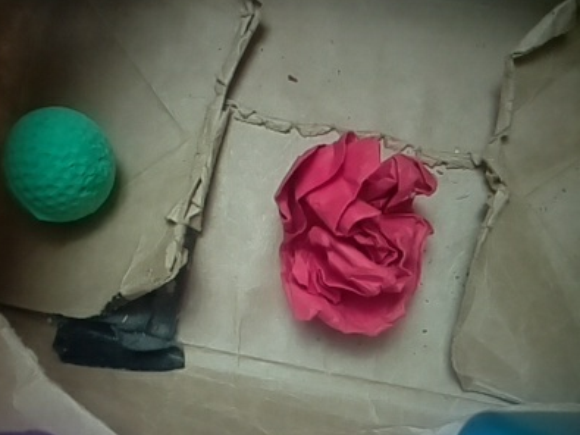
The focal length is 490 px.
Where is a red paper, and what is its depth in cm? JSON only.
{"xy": [356, 234], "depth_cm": 14.2}
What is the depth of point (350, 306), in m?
0.156
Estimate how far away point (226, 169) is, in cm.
19.0
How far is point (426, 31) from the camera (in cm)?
18.5
